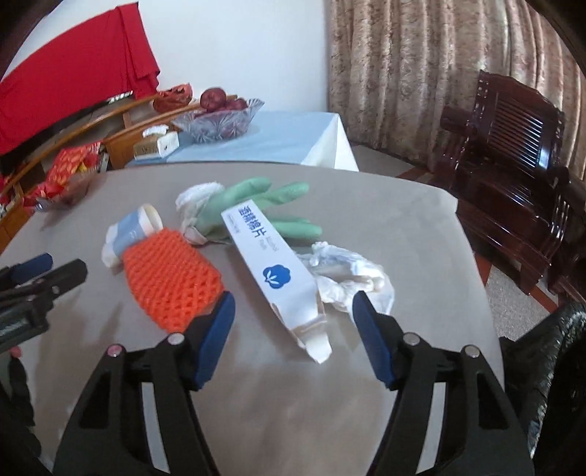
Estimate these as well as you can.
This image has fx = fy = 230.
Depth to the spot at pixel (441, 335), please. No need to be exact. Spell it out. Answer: Fourteen centimetres
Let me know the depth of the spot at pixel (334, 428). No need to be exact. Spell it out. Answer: Ten centimetres
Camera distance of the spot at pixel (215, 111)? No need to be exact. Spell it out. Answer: Fifty-one centimetres
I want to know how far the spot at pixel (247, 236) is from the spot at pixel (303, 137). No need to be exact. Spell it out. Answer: Forty-five centimetres
